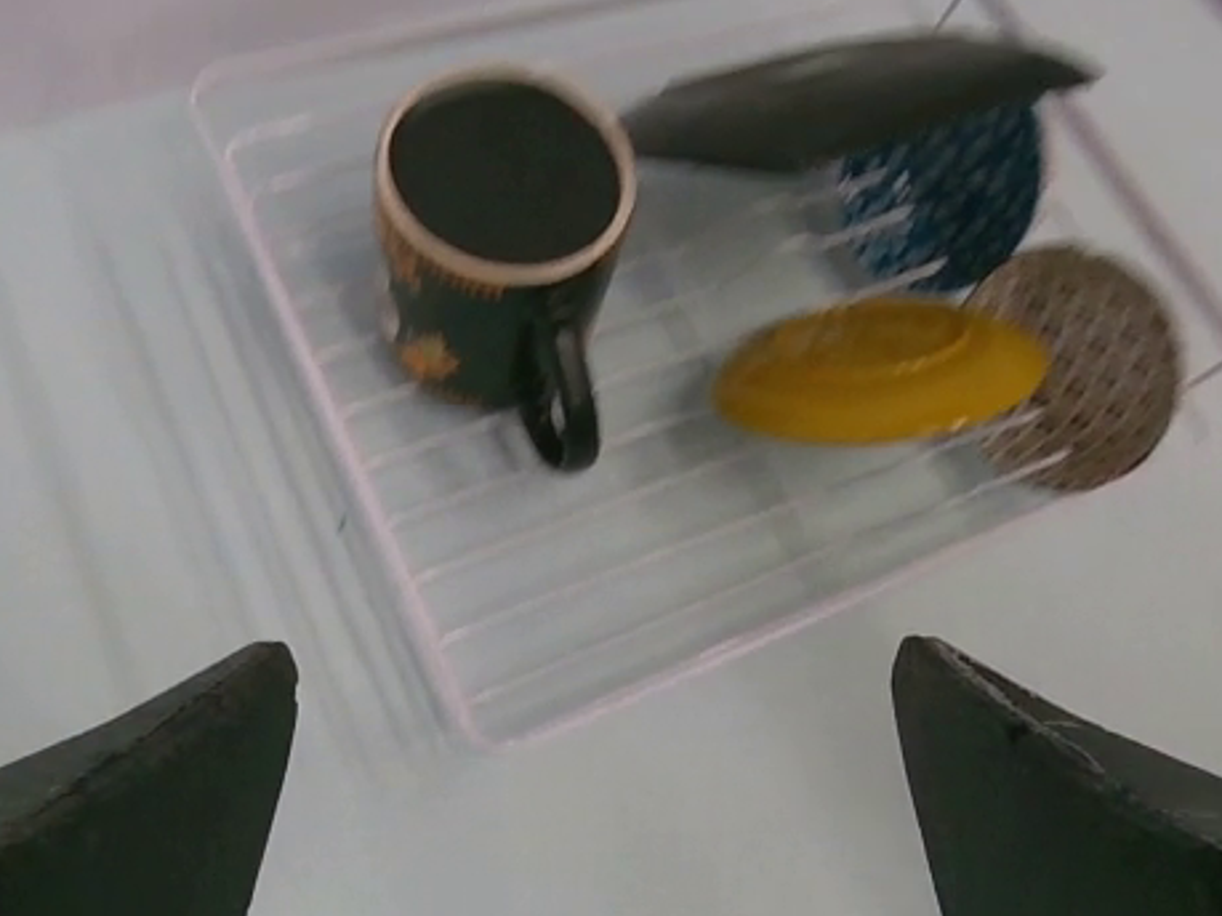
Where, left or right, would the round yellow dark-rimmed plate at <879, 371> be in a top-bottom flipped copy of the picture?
right

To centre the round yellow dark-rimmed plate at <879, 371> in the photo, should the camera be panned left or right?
right

